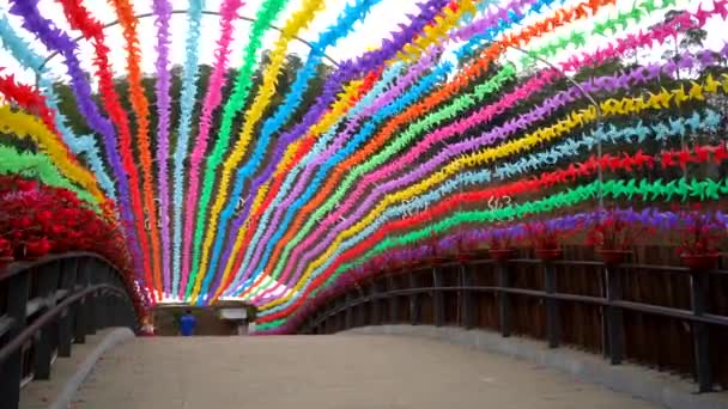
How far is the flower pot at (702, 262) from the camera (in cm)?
552.3
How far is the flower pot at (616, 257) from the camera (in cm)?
697.3
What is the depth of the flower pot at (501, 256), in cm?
991.4
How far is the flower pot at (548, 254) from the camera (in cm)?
846.1
